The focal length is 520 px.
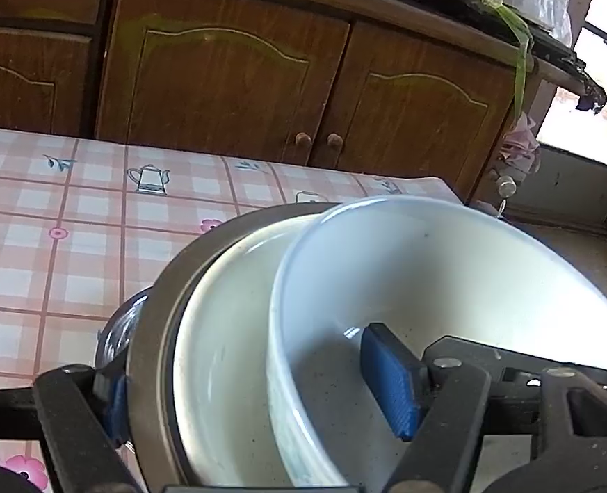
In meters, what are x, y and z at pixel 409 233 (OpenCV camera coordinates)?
(0.034, -0.004, 0.165)

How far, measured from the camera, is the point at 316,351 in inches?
5.84

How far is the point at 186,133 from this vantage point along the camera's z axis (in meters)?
0.832

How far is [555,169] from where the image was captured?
1.978 metres

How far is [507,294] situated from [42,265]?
40.7 cm

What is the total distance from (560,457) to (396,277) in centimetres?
10.1

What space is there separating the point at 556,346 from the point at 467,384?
88 millimetres

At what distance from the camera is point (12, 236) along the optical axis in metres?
0.449

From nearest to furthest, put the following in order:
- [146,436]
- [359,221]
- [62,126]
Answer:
1. [146,436]
2. [359,221]
3. [62,126]

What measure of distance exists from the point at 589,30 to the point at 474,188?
113.7 cm

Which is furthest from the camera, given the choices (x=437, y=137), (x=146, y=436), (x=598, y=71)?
(x=598, y=71)

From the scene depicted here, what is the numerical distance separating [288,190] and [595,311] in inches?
21.61

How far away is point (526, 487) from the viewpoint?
64 millimetres

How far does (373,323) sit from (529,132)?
1.217 meters

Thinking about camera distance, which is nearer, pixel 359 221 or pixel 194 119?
pixel 359 221

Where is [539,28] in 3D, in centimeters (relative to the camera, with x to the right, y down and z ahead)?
(51.2, -45.6, 95.9)

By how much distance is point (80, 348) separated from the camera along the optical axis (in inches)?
14.97

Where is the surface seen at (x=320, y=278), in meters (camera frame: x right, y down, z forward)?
(0.005, 0.009, 0.148)

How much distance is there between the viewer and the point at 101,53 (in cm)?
73.8

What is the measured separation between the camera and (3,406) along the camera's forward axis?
8.5 centimetres

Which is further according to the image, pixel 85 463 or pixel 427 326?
pixel 427 326

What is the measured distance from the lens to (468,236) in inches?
6.68

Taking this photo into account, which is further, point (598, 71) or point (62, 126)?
point (598, 71)
